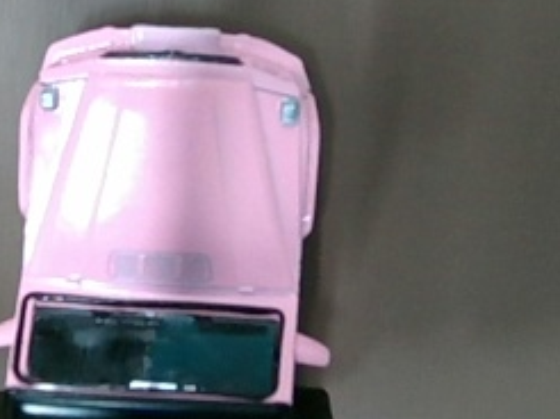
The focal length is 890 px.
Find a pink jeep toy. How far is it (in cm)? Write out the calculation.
Position in the image: (169, 137)
Endpoints: (154, 395), (173, 29)
Size in pixels = √((173 - 154)² + (395 - 29)²) = 366 px
Actual size ≈ 6.0 cm
Depth = focal length · actual size / size in pixels = 890 · 6.0 / 366 = 14.6 cm
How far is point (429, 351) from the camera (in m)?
0.178
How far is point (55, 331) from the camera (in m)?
0.139
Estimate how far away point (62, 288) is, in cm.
14.4
